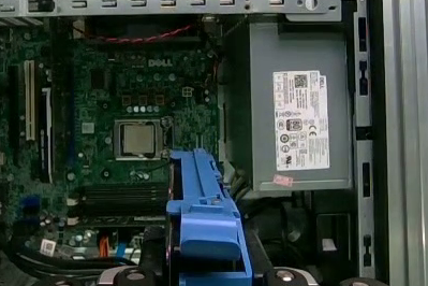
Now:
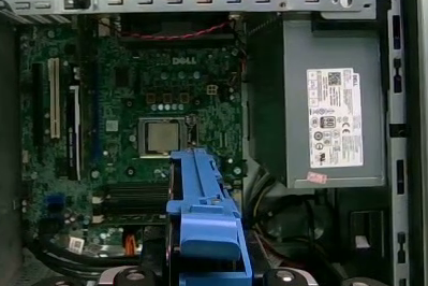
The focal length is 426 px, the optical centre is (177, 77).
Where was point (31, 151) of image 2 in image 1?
[7, 153]
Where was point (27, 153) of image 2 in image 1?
[3, 155]
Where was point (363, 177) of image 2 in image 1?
[329, 180]
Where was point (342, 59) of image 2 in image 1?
[309, 62]
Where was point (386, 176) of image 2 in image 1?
[353, 179]
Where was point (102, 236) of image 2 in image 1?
[78, 238]
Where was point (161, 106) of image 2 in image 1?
[137, 109]
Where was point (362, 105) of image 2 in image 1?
[328, 108]
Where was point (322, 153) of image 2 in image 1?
[288, 155]
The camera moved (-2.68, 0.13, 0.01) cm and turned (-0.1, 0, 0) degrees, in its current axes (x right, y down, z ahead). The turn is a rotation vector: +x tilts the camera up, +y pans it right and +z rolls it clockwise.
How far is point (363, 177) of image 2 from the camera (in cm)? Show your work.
Match in image 1: (329, 180)
Lens distortion: small
With the camera's turn undone = (329, 180) rotated by (0.1, 0, 0) degrees = (329, 179)
Shift in x = 329 - 363 = -34 px
Pixels from centre = 329 - 177 = 152 px
Depth = (focal length · move right - pixels from centre · move ahead) / shift = (426 · (-2.68) - 152 · 0.01) / (-34) = (-1141.68 - 1.52) / (-34) = -1143.2 / (-34) = 33.6 cm
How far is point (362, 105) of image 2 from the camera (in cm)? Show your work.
Match in image 1: (328, 108)
Lens distortion: small
With the camera's turn undone = (328, 108) rotated by (0.1, 0, 0) degrees = (328, 107)
Shift in x = 328 - 362 = -34 px
Pixels from centre = 328 - 177 = 151 px
Depth = (focal length · move right - pixels from centre · move ahead) / shift = (426 · (-2.68) - 151 · 0.01) / (-34) = (-1141.68 - 1.51) / (-34) = -1143.19 / (-34) = 33.6 cm
